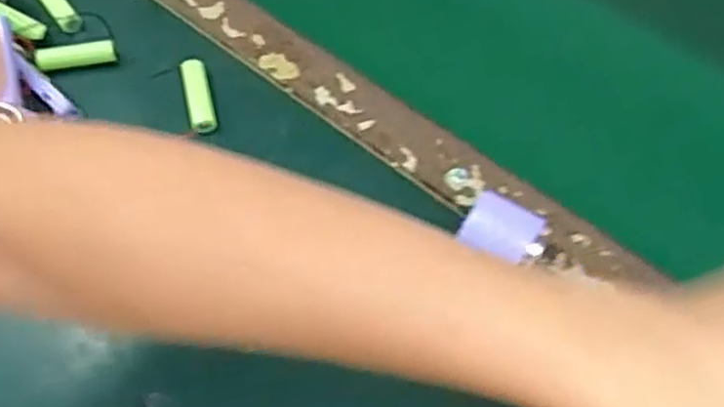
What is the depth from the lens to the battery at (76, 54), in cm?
52.5
